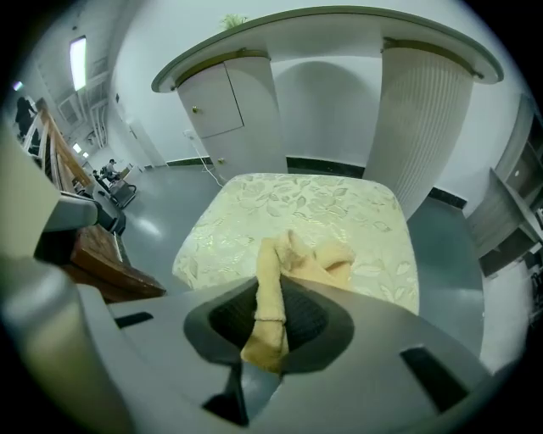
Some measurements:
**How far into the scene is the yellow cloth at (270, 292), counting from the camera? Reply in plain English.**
8.9 cm.

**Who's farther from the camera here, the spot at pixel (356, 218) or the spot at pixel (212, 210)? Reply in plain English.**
The spot at pixel (212, 210).

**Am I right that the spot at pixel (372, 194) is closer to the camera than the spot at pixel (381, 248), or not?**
No

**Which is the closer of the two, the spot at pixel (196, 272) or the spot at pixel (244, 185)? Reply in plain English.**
It's the spot at pixel (196, 272).

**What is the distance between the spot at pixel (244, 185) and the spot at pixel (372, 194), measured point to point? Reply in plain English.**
About 22.6 cm apart.

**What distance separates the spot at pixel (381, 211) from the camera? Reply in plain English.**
15.0 cm.

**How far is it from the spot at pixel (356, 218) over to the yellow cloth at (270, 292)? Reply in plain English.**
It comes to 14.1 cm.

